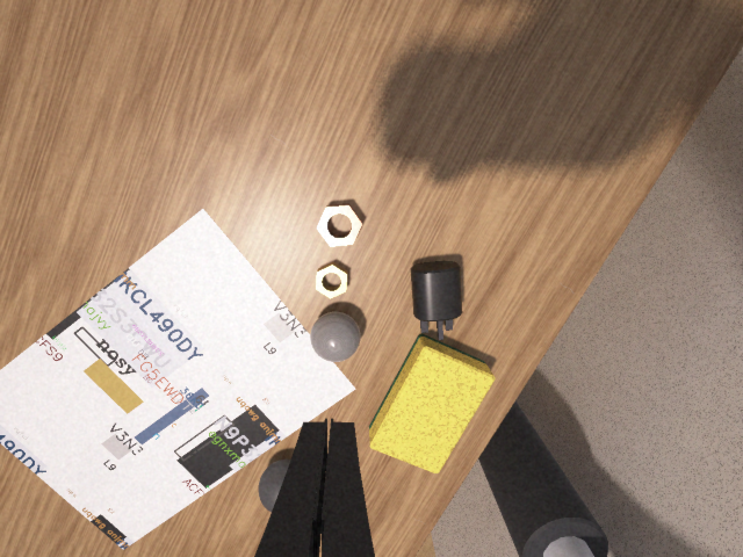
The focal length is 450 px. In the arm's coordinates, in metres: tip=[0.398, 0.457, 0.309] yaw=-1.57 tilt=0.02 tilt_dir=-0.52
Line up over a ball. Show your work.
Ball: at (334, 337)
Going straight down, the gripper lands at: (345, 248)
Offset right in the picture: about -0.007 m
Offset up in the picture: about -0.064 m
Picture right, in the arm's axes = (cos(yaw), sin(yaw)) = (cos(-1.57), sin(-1.57)) = (0.001, -1.000)
Picture up, in the arm's axes = (-sin(yaw), cos(yaw)) = (1.000, 0.001)
Move = offset right * picture right + offset up * picture up = -0.007 * (0.001, -1.000) + (-0.064) * (1.000, 0.001) = (-0.064, 0.007) m
New position = tip + move = (0.398, 0.457) + (-0.064, 0.007) = (0.334, 0.464) m
Length of the move = sqrt((-0.064)^2 + 0.007^2) = 0.064 m
Already lined up (within 0.02 m)? 0.064 >= 0.02, so no
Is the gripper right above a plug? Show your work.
Plug: at (437, 294)
Going straight down, the gripper lands at: (345, 248)
Offset right in the picture: about 0.075 m
Offset up in the picture: about -0.029 m
Picture right, in the arm's axes = (cos(yaw), sin(yaw)) = (cos(-1.57), sin(-1.57)) = (0.001, -1.000)
Picture up, in the arm's axes = (-sin(yaw), cos(yaw)) = (1.000, 0.001)
Move = offset right * picture right + offset up * picture up = 0.075 * (0.001, -1.000) + (-0.029) * (1.000, 0.001) = (-0.029, -0.075) m
New position = tip + move = (0.398, 0.457) + (-0.029, -0.075) = (0.369, 0.382) m
Length of the move = sqrt((-0.029)^2 + (-0.075)^2) = 0.080 m
Lined up (within 0.02 m)? 0.080 >= 0.02, so no
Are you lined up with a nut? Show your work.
Nut: at (331, 236)
Going straight down, the gripper lands at: (345, 248)
Offset right in the picture: about -0.011 m
Offset up in the picture: about 0.014 m
Picture right, in the arm's axes = (cos(yaw), sin(yaw)) = (cos(-1.57), sin(-1.57)) = (0.001, -1.000)
Picture up, in the arm's axes = (-sin(yaw), cos(yaw)) = (1.000, 0.001)
Move = offset right * picture right + offset up * picture up = -0.011 * (0.001, -1.000) + 0.014 * (1.000, 0.001) = (0.014, 0.011) m
New position = tip + move = (0.398, 0.457) + (0.014, 0.011) = (0.412, 0.468) m
Length of the move = sqrt(0.014^2 + 0.011^2) = 0.018 m
Lined up (within 0.02 m)? 0.018 < 0.02, so yes
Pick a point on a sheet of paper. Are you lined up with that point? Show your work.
Sheet of paper: at (163, 384)
Going straight down, the gripper lands at: (345, 248)
Offset right in the picture: about -0.165 m
Offset up in the picture: about -0.129 m
Picture right, in the arm's axes = (cos(yaw), sin(yaw)) = (cos(-1.57), sin(-1.57)) = (0.001, -1.000)
Picture up, in the arm's axes = (-sin(yaw), cos(yaw)) = (1.000, 0.001)
Move = offset right * picture right + offset up * picture up = -0.165 * (0.001, -1.000) + (-0.129) * (1.000, 0.001) = (-0.129, 0.165) m
New position = tip + move = (0.398, 0.457) + (-0.129, 0.165) = (0.269, 0.622) m
Length of the move = sqrt((-0.129)^2 + 0.165^2) = 0.209 m
Lined up (within 0.02 m)? 0.209 >= 0.02, so no
